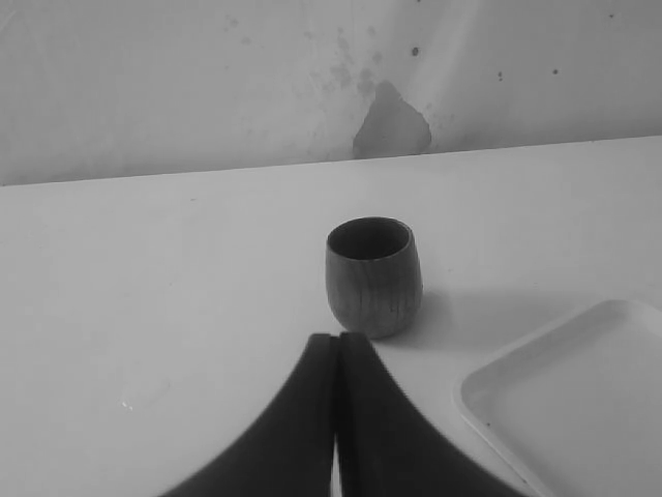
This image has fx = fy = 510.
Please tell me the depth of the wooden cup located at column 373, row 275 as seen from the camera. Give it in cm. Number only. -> 35.9
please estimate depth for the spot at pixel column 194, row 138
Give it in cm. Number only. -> 74.7
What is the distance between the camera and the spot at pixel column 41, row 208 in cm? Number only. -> 71.3
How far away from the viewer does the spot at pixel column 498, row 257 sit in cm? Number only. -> 47.5
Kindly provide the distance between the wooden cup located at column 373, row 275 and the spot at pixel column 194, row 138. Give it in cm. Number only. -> 47.9
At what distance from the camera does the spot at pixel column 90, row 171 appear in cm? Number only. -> 79.7
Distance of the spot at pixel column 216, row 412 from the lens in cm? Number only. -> 35.5
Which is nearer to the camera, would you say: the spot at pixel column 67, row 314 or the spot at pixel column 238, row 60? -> spot at pixel column 67, row 314
